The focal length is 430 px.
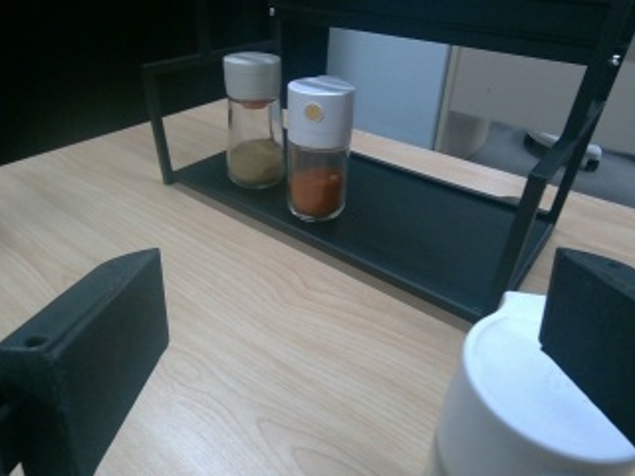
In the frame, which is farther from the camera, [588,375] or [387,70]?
[387,70]

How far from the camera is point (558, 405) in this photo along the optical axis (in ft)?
0.40

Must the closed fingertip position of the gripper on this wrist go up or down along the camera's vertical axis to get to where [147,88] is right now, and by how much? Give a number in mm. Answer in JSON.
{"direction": "up", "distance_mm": 169}

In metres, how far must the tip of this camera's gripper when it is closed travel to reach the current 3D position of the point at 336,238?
0.31

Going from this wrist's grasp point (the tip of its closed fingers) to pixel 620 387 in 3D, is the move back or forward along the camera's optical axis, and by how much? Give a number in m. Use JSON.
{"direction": "back", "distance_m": 0.036}

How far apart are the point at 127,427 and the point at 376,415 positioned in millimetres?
156

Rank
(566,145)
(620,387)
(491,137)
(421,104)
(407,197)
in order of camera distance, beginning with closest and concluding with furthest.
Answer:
(620,387) → (566,145) → (407,197) → (421,104) → (491,137)

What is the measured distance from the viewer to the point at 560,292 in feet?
0.30

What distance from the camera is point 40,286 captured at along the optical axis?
0.38 metres

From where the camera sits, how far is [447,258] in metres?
0.40

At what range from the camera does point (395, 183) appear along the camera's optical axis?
1.761 feet

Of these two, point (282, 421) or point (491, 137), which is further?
point (491, 137)

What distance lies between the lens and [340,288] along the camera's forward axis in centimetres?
38.3

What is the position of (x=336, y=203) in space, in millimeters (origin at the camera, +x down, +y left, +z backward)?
(-35, -19, -437)

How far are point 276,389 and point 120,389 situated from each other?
22.8 centimetres

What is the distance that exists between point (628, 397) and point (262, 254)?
37.1 centimetres

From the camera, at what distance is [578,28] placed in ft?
1.19

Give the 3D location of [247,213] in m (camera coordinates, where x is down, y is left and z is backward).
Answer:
(-0.028, 0.079, -0.488)

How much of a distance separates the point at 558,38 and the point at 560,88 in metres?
1.36

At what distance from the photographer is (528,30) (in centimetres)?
38.8

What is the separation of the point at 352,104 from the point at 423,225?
0.15m

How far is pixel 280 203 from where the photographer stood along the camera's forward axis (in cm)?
48.4

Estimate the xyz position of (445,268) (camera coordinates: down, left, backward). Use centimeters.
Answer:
(2.8, -11.5, -38.8)

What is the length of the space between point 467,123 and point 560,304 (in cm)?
210.1

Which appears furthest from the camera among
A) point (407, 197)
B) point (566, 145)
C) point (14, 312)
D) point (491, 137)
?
point (491, 137)

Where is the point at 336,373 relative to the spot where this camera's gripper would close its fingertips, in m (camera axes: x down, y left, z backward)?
(0.089, -0.005, -0.191)

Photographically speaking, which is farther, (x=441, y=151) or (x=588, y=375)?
(x=441, y=151)
